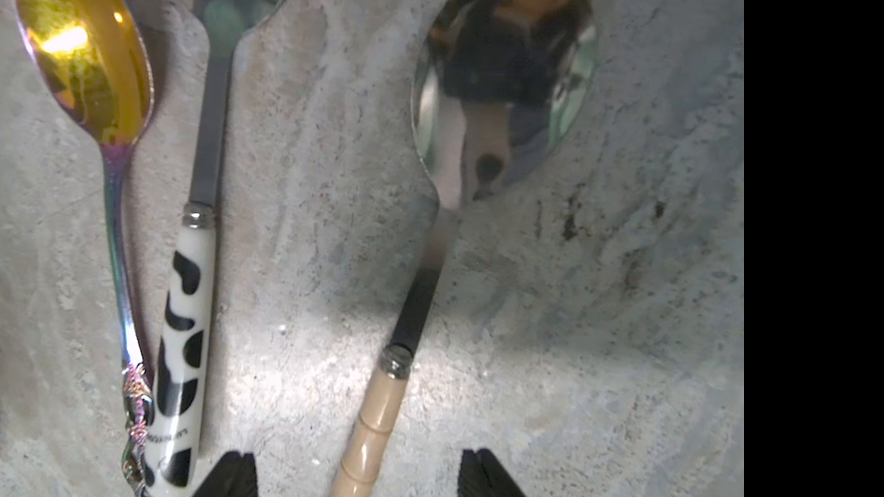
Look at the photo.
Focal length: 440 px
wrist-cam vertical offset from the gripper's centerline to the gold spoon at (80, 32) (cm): 8.0 up
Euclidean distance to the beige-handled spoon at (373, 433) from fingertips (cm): 2.4
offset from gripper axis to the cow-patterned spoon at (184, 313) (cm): 4.3 to the left, then 1.5 up
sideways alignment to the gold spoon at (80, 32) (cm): 6.1 to the left
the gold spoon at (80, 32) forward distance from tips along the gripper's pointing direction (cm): 4.4
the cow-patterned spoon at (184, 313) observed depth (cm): 11.8
